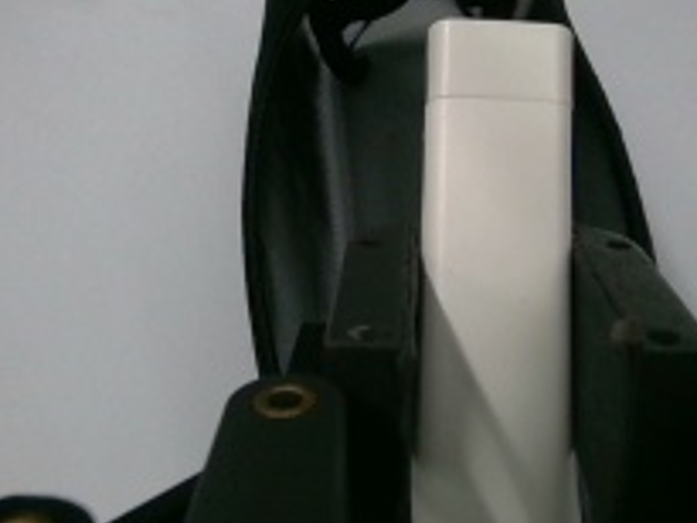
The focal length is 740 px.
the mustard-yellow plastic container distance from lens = not in the image
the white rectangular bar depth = 9.0 cm
